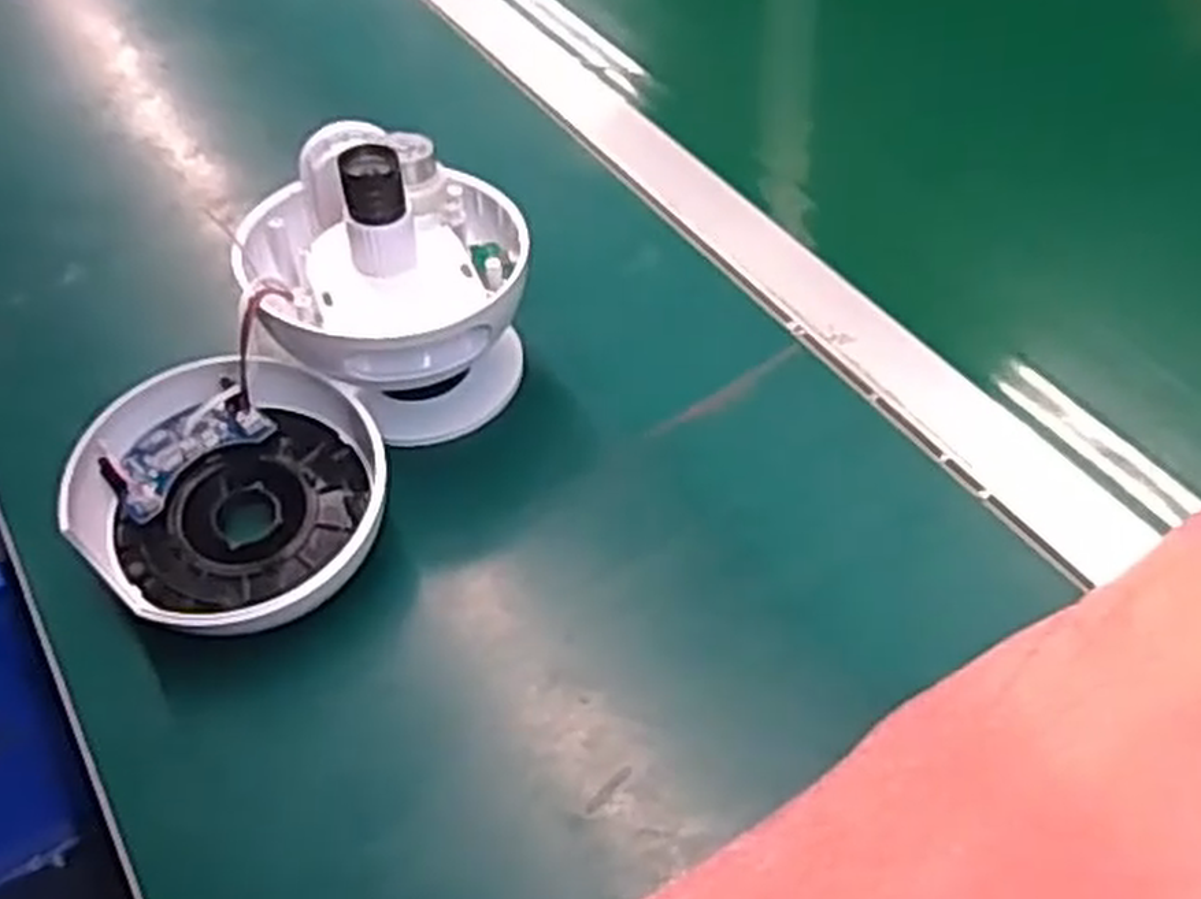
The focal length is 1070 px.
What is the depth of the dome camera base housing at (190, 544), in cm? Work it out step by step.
Endpoints: (56, 498), (386, 498)
Physical span ≈ 13.1 cm
Span in the image = 386 − 56 = 330 px
Depth = focal length × physical span / span in the image = 1070 × 13.1 / 330 = 42.5 cm
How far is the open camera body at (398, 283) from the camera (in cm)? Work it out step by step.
Endpoints: (265, 197), (502, 412)
Physical span ≈ 13.9 cm
Span in the image = √((502 − 265)² + (412 − 197)²) = 320 px
Depth = focal length × physical span / span in the image = 1070 × 13.9 / 320 = 46.5 cm
